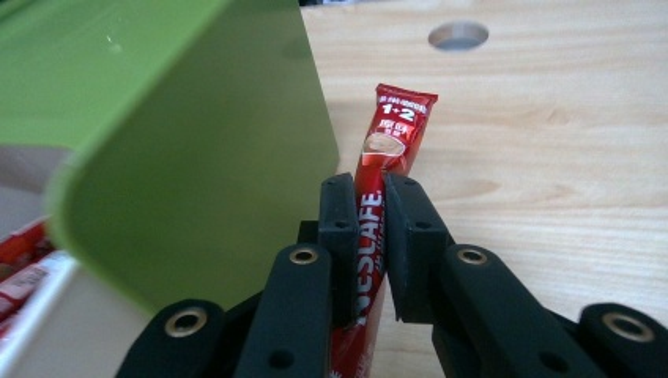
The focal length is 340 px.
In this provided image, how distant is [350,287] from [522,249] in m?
0.127

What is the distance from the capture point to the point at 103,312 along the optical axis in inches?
3.01

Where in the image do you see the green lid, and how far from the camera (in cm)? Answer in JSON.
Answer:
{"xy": [181, 134], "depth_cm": 9.3}

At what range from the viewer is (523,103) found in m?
0.228

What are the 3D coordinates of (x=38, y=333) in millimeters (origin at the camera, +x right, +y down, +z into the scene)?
(-56, 27, 65)

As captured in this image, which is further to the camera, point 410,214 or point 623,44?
point 623,44

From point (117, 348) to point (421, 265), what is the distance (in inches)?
2.92

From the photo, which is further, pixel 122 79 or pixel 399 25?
pixel 399 25

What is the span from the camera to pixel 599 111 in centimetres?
21.0

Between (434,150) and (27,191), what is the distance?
8.82 inches

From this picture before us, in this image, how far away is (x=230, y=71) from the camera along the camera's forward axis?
112 millimetres

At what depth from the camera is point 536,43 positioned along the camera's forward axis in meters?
0.265

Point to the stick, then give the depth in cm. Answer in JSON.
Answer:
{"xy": [389, 148], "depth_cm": 11.1}

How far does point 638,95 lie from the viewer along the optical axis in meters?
0.211

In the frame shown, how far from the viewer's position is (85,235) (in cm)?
6.8

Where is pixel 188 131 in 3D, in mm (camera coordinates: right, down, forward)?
(-40, -16, 95)

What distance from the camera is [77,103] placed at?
83 mm

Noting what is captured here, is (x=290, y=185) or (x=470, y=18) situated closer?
(x=290, y=185)

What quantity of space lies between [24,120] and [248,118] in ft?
0.199
